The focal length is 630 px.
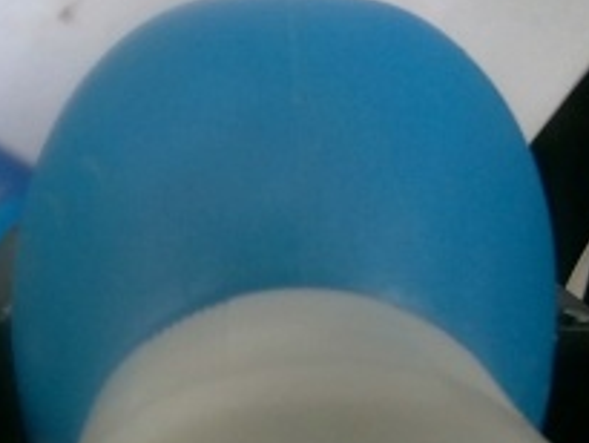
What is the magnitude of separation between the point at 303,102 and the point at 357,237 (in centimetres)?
1.9

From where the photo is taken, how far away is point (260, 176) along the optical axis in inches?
3.06

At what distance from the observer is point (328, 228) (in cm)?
7.7

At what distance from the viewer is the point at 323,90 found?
0.084m

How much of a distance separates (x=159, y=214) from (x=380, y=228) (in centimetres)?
2.7

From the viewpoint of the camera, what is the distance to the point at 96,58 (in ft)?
1.101

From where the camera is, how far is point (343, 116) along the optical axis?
82 mm

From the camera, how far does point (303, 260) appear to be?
0.076m

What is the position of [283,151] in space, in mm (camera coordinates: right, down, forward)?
(-2, -9, 79)

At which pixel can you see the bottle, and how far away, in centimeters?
(291,194), 7.7 centimeters

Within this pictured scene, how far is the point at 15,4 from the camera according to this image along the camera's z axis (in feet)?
1.056

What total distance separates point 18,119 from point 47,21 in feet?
0.189

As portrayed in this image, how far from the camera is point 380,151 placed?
3.22 inches

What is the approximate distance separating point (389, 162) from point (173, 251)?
0.029 m

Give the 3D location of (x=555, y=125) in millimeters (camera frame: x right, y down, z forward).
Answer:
(175, -66, 466)
